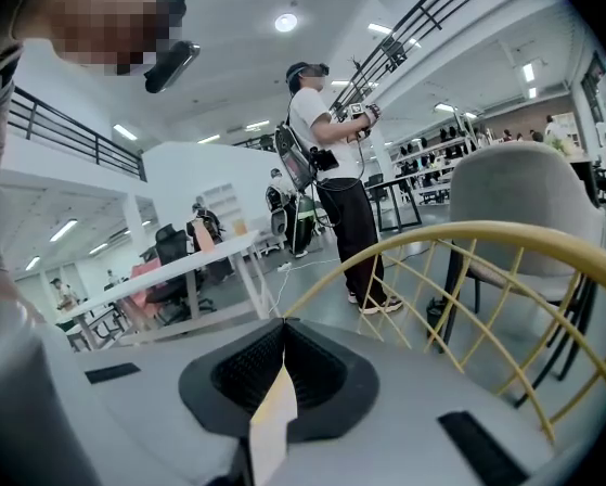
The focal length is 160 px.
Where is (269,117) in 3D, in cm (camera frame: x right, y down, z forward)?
(-138.8, -557.5, 598.8)

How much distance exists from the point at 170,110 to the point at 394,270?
7192 mm

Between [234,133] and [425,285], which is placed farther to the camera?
[234,133]

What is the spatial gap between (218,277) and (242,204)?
1731 mm

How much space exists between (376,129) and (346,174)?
4.173m

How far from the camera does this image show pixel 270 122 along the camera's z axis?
6.295 metres

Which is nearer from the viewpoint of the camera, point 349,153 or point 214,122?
point 349,153

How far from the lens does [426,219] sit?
2.427 metres

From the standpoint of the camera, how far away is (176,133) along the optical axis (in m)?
4.436

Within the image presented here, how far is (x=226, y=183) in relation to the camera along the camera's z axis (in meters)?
3.386

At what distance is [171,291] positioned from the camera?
1197 millimetres

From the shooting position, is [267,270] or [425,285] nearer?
[425,285]

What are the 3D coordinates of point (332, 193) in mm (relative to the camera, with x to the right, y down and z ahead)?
(161, -265, 856)

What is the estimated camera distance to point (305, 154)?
0.841 metres

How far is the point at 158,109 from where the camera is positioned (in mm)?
3015

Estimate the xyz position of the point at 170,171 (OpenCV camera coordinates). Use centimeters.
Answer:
(-310.8, -167.3, 292.1)

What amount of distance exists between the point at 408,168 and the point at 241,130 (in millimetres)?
6678

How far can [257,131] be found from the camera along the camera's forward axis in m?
6.234

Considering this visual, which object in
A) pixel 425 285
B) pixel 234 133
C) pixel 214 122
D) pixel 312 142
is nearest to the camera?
pixel 312 142

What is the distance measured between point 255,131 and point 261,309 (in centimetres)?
794.0

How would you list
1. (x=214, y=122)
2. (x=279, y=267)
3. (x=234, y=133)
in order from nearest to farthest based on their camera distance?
(x=279, y=267) < (x=214, y=122) < (x=234, y=133)

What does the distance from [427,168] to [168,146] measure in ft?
20.997

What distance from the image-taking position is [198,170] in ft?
10.283
